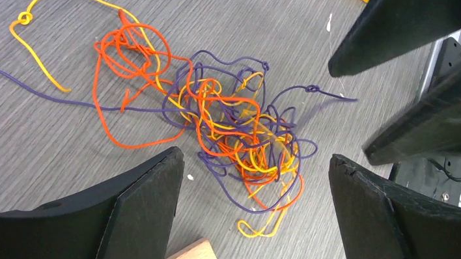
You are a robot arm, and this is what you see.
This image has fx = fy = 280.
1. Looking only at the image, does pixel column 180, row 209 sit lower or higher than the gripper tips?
lower
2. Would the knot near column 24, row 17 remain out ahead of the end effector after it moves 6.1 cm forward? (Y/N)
Y
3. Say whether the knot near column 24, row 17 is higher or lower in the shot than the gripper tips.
higher
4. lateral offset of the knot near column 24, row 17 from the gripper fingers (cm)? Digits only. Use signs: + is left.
+16.9
